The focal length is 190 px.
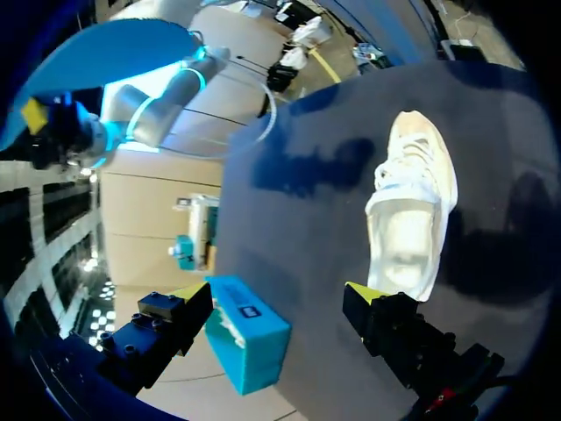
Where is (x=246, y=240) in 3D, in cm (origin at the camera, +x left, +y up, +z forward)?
(11.7, -9.5, 66.6)

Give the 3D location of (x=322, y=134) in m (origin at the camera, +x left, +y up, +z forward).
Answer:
(-0.103, 0.191, 0.406)

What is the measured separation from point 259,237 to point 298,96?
1739mm

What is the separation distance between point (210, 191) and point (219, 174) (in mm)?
230

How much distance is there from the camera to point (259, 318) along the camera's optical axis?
451 millimetres

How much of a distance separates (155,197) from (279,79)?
2013 mm

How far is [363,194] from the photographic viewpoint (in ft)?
1.037

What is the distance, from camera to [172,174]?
180.6 centimetres

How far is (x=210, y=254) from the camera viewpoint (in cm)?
176.0

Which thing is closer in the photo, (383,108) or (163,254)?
(383,108)

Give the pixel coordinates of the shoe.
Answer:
(412, 202)

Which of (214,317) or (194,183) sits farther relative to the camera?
(194,183)

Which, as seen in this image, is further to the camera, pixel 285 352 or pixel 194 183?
pixel 194 183

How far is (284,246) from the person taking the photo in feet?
1.604

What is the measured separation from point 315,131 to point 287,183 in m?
0.159

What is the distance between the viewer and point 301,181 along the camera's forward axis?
1.497 feet

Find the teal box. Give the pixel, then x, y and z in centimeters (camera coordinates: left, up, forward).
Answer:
(250, 333), at (6.9, -28.6, 37.7)

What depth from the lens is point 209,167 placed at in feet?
6.619

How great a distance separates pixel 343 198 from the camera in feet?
1.155
